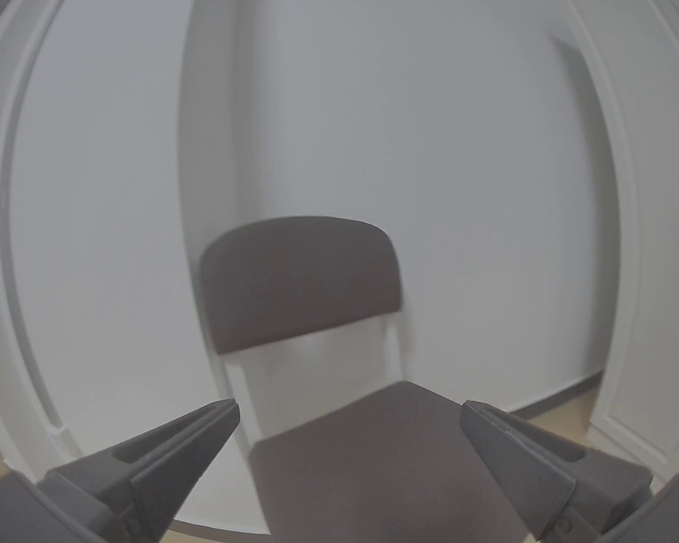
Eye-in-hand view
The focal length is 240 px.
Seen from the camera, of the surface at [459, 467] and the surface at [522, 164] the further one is the surface at [522, 164].
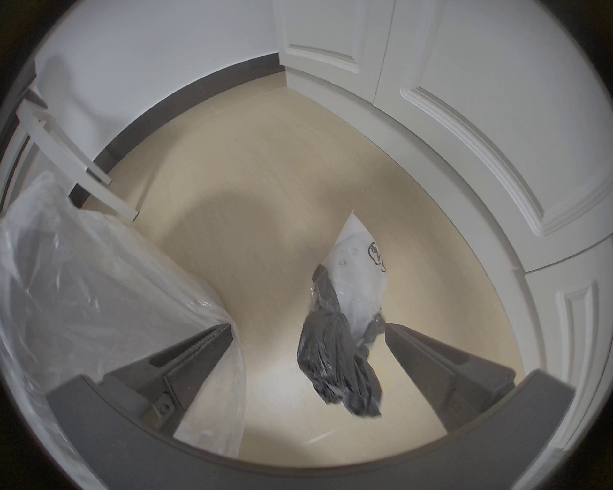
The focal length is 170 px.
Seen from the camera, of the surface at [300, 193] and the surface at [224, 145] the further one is the surface at [224, 145].
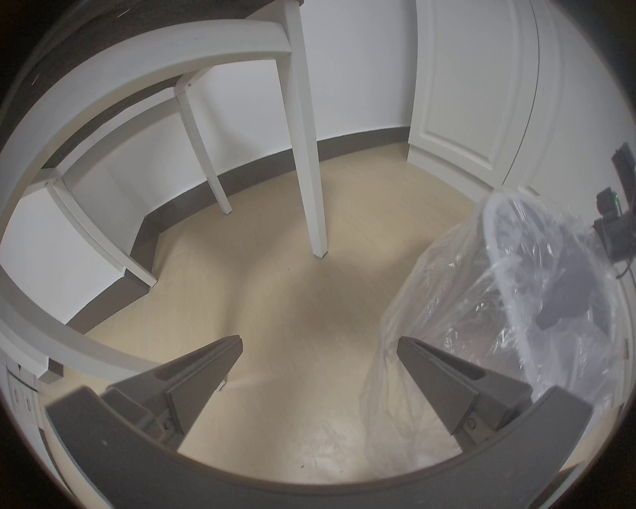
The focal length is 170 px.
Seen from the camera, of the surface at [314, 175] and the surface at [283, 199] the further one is the surface at [283, 199].
